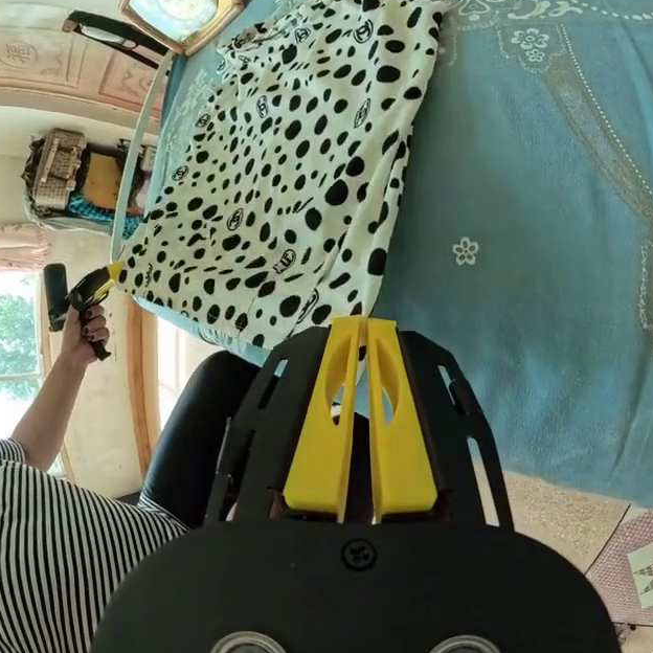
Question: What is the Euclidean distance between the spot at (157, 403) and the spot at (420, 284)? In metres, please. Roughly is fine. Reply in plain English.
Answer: 3.56 metres

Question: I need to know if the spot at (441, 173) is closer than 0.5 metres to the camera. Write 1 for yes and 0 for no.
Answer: 1

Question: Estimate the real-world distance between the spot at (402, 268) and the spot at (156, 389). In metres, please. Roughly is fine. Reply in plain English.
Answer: Roughly 3.49 metres in a straight line.

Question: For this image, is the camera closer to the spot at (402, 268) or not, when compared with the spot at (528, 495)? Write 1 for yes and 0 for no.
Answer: 1

